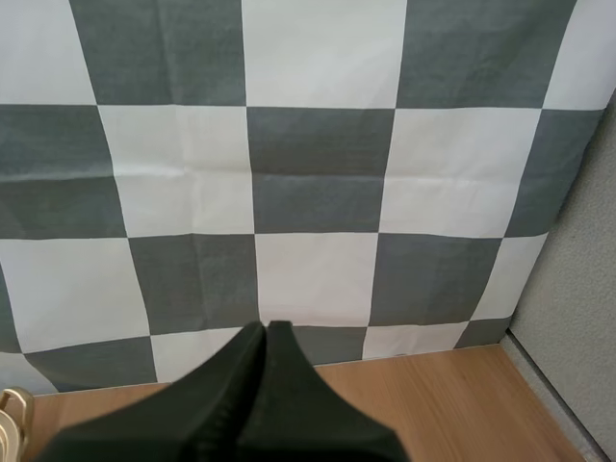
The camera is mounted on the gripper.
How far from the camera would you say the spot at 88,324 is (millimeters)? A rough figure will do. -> around 498 mm
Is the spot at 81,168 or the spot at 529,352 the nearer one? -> the spot at 81,168
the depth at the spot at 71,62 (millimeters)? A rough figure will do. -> around 347 mm
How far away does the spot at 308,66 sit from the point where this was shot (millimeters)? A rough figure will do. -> around 363 mm
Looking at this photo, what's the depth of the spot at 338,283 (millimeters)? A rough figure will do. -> around 509 mm
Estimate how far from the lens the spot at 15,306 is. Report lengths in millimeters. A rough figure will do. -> around 470 mm
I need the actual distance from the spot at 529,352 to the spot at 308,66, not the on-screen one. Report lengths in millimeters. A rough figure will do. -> around 517 mm
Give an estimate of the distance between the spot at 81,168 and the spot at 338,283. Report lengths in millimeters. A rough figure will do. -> around 337 mm
